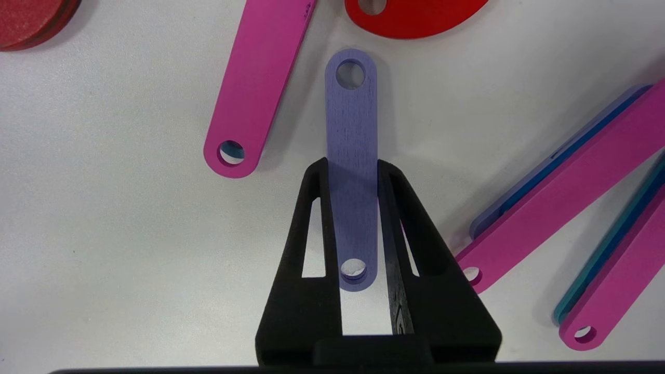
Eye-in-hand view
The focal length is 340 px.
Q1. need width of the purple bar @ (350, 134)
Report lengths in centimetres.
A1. Close to 1.7 cm.

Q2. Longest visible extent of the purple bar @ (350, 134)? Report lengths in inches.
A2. close to 3.5 in

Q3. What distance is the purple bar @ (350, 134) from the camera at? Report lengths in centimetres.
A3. Around 11.4 cm.

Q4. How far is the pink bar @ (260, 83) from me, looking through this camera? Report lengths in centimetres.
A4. That's 11.1 cm.

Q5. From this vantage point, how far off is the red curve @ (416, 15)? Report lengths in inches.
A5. I'd estimate 4.3 in.

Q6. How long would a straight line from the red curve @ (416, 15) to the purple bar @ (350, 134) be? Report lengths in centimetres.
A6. The distance is about 4.5 cm.

